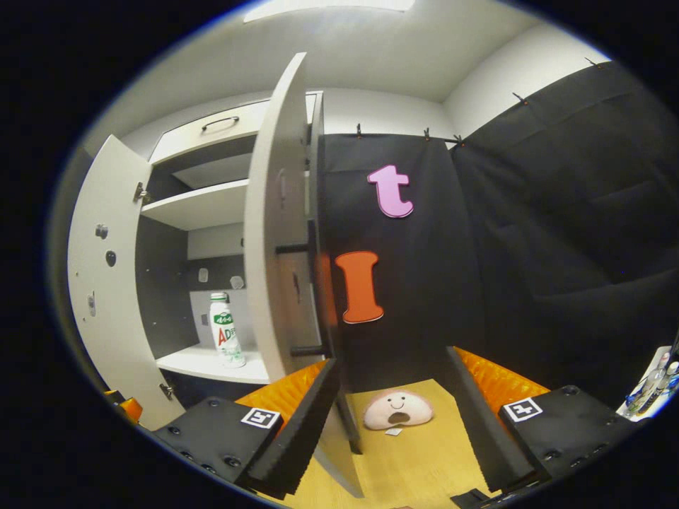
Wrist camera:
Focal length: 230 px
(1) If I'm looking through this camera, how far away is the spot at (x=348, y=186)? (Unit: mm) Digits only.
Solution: 965
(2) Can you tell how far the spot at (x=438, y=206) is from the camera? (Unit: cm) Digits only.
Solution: 94.9
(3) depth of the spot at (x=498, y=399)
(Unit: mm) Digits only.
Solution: 62
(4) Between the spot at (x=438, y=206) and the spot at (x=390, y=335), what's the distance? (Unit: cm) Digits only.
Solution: 69.3
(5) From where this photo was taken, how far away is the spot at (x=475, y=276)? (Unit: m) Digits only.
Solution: 0.884
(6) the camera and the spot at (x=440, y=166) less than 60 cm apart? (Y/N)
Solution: N
